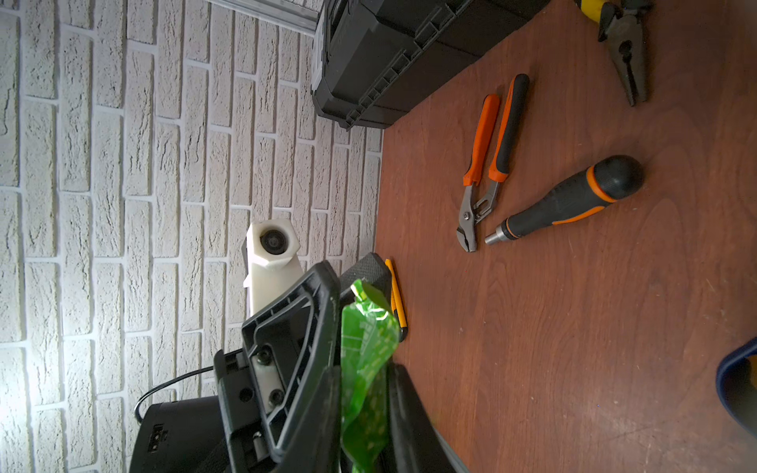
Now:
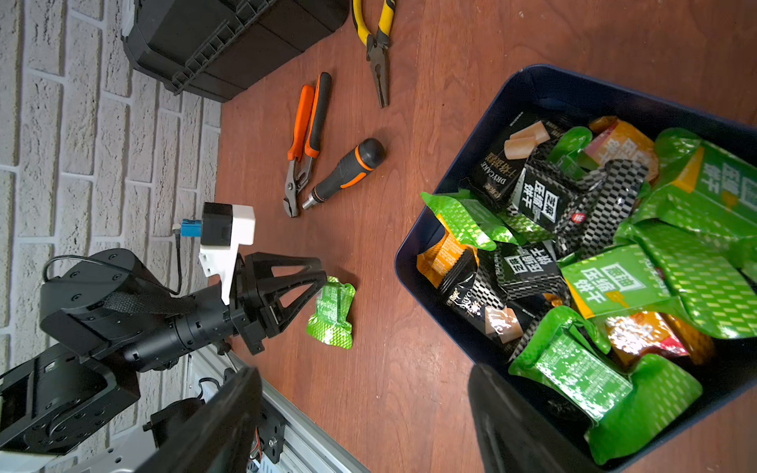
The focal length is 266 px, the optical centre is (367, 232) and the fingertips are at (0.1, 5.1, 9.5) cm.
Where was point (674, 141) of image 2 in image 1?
out of view
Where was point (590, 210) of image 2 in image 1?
out of view
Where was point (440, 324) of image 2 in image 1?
out of view
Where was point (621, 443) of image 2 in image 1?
out of view
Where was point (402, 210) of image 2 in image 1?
[689, 267]
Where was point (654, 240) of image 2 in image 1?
out of view
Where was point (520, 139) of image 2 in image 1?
out of view
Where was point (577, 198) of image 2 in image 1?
out of view
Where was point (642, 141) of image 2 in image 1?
out of view
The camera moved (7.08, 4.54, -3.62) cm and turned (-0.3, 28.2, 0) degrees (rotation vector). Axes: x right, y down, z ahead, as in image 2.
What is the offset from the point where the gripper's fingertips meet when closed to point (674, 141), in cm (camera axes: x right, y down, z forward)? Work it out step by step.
Same point in image 1: out of view, so can't triangulate
Estimated depth: about 15.7 cm
Right of the camera: about 18.2 cm
Down from the camera: about -5.1 cm
Offset = (right, down, depth) - fingertips = (18.2, -5.1, 15.7) - (0.1, 5.1, 9.5) = (18.1, -10.2, 6.2) cm
Between the fingers? no
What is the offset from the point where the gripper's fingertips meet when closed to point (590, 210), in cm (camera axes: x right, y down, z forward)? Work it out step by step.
Same point in image 1: out of view, so can't triangulate
Estimated depth: about 16.9 cm
Right of the camera = (x - centre x) * depth / focal length = (590 - 367) * 16.9 / 266 = 14.2 cm
Down from the camera = (y - centre y) * depth / focal length = (210 - 232) * 16.9 / 266 = -1.4 cm
Offset = (right, down, depth) - fingertips = (14.2, -1.4, 16.9) - (0.1, 5.1, 9.5) = (14.1, -6.5, 7.4) cm
Between the fingers? no
